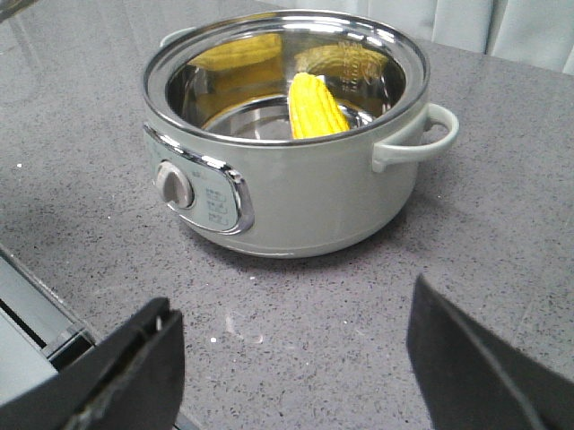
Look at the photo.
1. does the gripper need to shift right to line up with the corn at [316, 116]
Yes
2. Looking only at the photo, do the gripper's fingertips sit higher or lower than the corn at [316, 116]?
Lower
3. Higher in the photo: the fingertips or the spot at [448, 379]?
The fingertips
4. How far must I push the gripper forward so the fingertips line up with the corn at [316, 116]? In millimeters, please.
295 millimeters
